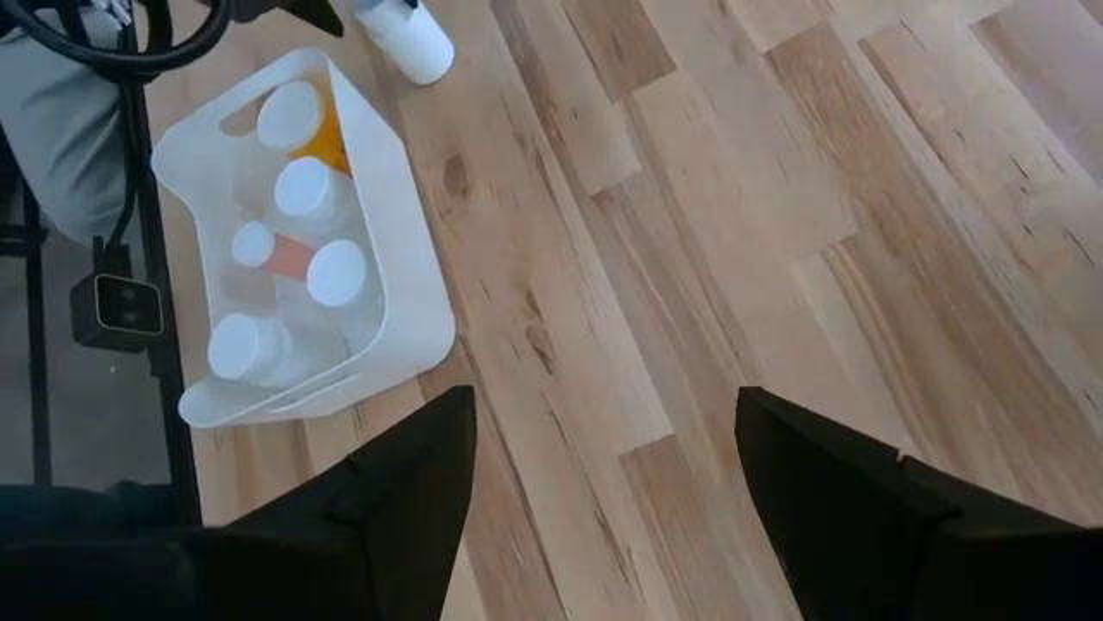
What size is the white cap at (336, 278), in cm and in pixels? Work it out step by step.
Real size ≈ 3.6 cm
Edges: (336, 240), (336, 307)
Size in the image = 307 - 240 = 67 px
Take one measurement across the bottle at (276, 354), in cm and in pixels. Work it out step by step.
Real size ≈ 3.5 cm
Edges: (269, 387), (283, 325)
Size in the image = √((283 - 269)² + (387 - 325)²) = 64 px
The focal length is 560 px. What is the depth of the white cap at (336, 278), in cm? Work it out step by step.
Distance = focal length · real size / size in the image = 560 · 3.6 / 67 = 30.1 cm
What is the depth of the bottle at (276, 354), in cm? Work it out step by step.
Distance = focal length · real size / size in the image = 560 · 3.5 / 64 = 30.6 cm
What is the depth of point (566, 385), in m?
0.312
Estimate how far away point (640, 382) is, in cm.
29.9
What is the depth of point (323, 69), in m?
0.330
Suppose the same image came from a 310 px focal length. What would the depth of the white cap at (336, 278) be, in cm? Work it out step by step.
Distance = focal length · real size / size in the image = 310 · 3.6 / 67 = 16.7 cm
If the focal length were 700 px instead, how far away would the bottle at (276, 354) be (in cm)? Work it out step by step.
Distance = focal length · real size / size in the image = 700 · 3.5 / 64 = 38.3 cm
